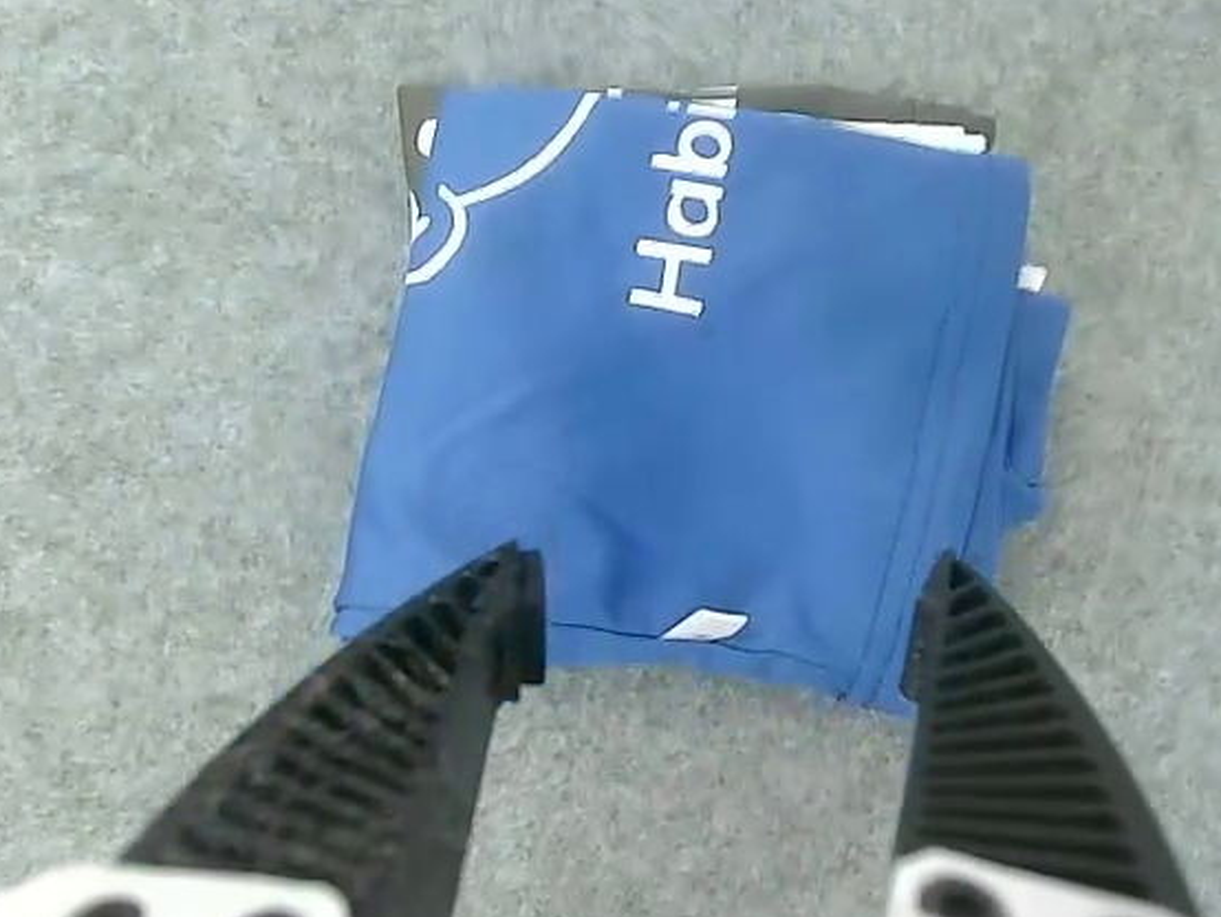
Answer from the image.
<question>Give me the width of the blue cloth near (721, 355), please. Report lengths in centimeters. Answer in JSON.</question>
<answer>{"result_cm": 16.7}</answer>
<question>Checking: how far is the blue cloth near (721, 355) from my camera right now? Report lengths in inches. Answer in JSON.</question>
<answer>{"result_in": 9.9}</answer>
